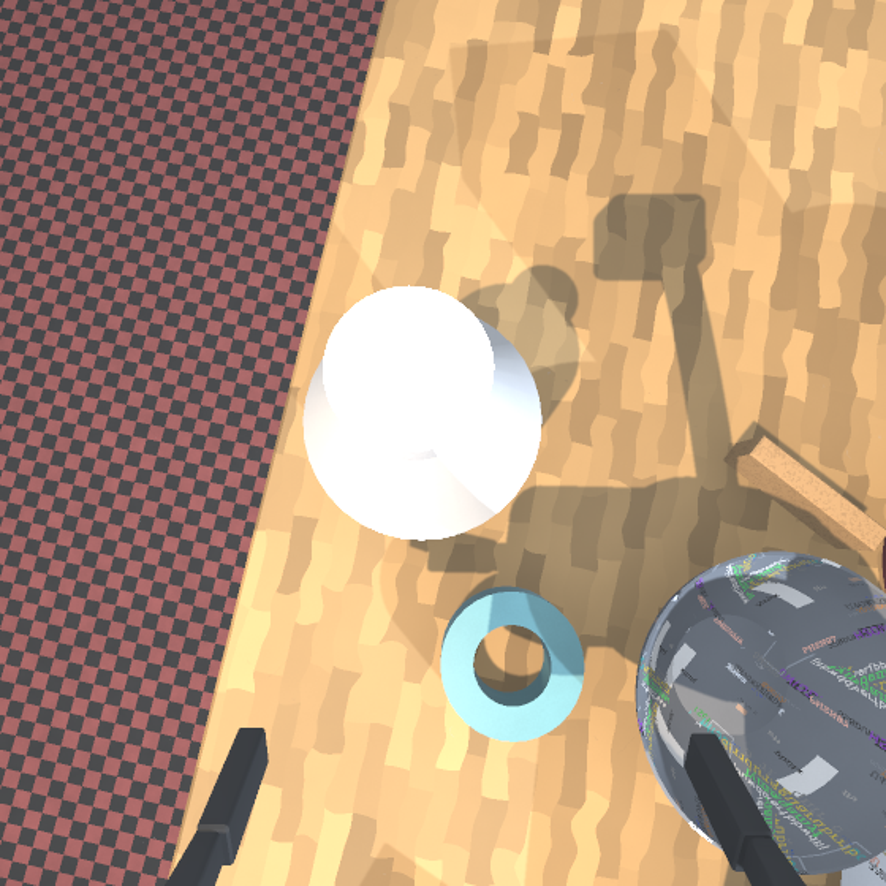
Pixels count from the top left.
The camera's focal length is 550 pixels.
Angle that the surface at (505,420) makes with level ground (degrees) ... 60
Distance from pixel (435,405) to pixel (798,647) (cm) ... 22.9
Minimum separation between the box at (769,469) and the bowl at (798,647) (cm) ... 2.5
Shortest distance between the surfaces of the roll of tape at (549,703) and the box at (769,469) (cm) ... 10.3
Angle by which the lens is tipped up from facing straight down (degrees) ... 8
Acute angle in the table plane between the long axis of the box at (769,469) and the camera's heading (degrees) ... 45
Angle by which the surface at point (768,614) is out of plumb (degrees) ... 43
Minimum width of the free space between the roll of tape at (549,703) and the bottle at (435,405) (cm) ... 3.0
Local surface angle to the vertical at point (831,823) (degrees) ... 29
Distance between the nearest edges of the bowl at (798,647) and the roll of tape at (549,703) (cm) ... 2.2
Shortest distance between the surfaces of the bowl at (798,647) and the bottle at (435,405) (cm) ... 7.3
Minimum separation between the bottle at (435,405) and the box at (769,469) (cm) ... 10.2
